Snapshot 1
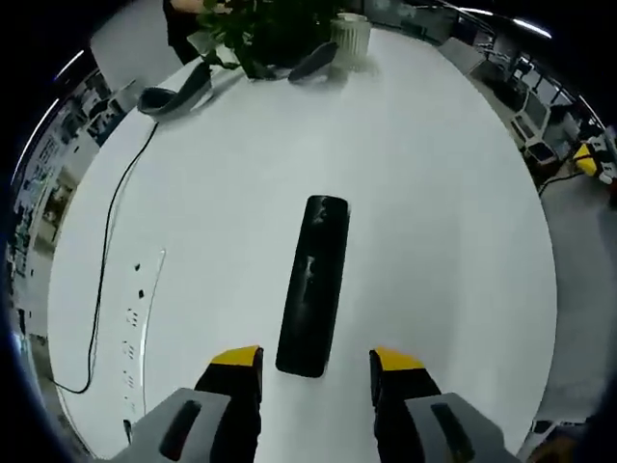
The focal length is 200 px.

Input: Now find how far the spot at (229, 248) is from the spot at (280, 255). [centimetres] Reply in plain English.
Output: A straight line from the spot at (280, 255) to the spot at (229, 248) would be 5.1 centimetres long.
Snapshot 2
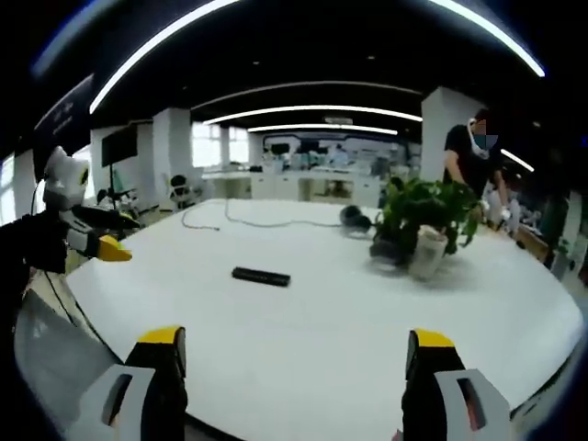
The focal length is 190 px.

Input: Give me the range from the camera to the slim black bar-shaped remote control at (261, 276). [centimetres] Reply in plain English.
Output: In this image, the depth of the slim black bar-shaped remote control at (261, 276) is roughly 45.9 centimetres.
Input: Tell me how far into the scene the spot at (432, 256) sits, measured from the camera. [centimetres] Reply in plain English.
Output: The camera depth at the spot at (432, 256) is 39.5 centimetres.
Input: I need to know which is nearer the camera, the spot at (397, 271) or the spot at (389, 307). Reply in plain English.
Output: Looking at the spot at (397, 271) and the spot at (389, 307), what sits nearer the lens is the spot at (389, 307).
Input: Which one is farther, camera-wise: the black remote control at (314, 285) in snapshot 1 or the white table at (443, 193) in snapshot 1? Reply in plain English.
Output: Between the black remote control at (314, 285) in snapshot 1 and the white table at (443, 193) in snapshot 1, the one lying at greater depth is the white table.
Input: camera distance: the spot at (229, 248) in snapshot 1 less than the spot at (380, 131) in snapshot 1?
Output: yes
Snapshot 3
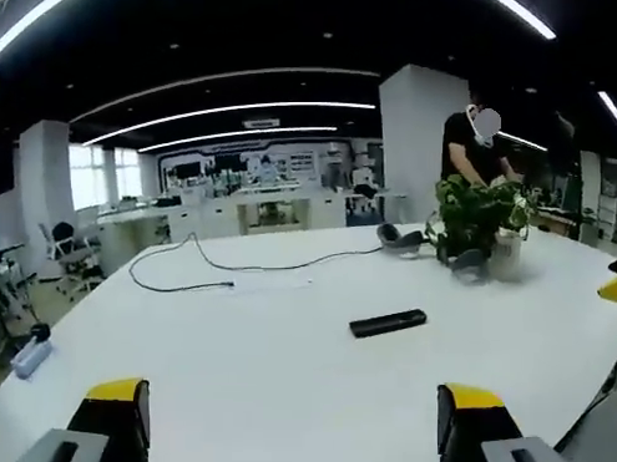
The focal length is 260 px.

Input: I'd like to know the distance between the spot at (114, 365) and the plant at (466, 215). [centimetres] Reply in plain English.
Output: The estimated distance from the plant at (466, 215) to the spot at (114, 365) is 88.7 centimetres.
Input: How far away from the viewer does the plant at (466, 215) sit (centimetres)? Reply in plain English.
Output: In this image, the depth of the plant at (466, 215) is roughly 64.8 centimetres.
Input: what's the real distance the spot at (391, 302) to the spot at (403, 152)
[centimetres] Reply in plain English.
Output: The distance of the spot at (391, 302) from the spot at (403, 152) is about 332.2 centimetres.
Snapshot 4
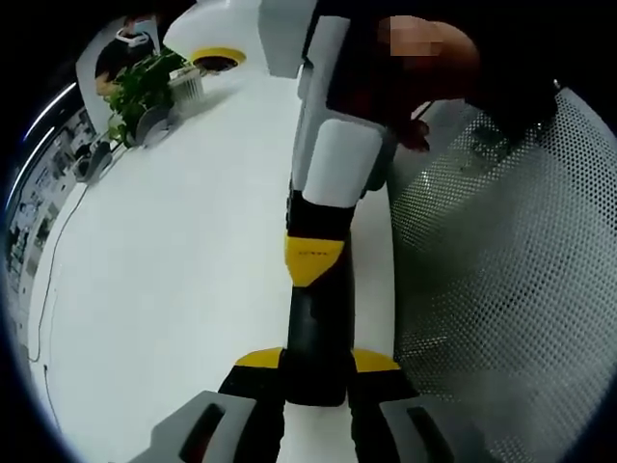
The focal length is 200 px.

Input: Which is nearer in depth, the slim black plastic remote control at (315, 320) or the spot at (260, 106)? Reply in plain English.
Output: Of the slim black plastic remote control at (315, 320) and the spot at (260, 106), the camera is closer to the slim black plastic remote control at (315, 320).
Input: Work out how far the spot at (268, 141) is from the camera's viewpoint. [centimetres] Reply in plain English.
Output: The spot at (268, 141) is at a depth of 24.5 centimetres.
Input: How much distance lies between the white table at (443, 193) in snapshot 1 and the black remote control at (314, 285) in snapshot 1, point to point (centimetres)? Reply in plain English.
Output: The black remote control at (314, 285) in snapshot 1 lies at a distance from the white table at (443, 193) in snapshot 1 of about 18.1 centimetres.
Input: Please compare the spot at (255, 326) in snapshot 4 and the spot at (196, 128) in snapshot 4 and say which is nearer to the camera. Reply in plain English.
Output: Between the spot at (255, 326) in snapshot 4 and the spot at (196, 128) in snapshot 4, the lens is nearest to the spot at (255, 326) in snapshot 4.
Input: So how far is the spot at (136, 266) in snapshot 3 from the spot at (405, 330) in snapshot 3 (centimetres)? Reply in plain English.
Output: The estimated distance from the spot at (405, 330) in snapshot 3 to the spot at (136, 266) in snapshot 3 is 88.8 centimetres.
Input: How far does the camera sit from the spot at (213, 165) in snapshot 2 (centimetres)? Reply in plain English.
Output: The spot at (213, 165) in snapshot 2 has a depth from the camera of 466.3 centimetres.
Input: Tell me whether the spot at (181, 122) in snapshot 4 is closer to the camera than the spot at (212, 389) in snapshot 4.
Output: no
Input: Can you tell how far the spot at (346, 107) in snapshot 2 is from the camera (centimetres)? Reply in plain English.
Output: The camera is separated from the spot at (346, 107) in snapshot 2 by 381.7 centimetres.
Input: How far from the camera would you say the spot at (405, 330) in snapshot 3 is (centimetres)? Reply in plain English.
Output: From where the picture was taken, the spot at (405, 330) in snapshot 3 is about 42.0 centimetres away.
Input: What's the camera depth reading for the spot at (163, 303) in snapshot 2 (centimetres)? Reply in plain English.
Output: The spot at (163, 303) in snapshot 2 appears at a camera distance of 35.2 centimetres.
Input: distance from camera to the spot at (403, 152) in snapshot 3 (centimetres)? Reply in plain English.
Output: The spot at (403, 152) in snapshot 3 is at a depth of 338.0 centimetres.
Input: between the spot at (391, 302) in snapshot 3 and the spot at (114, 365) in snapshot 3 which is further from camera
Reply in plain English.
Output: Of the spot at (391, 302) in snapshot 3 and the spot at (114, 365) in snapshot 3, the more distant from the viewpoint is the spot at (391, 302) in snapshot 3.
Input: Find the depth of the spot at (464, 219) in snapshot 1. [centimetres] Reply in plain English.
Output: Looking through the camera, the spot at (464, 219) in snapshot 1 is about 18.8 centimetres away.
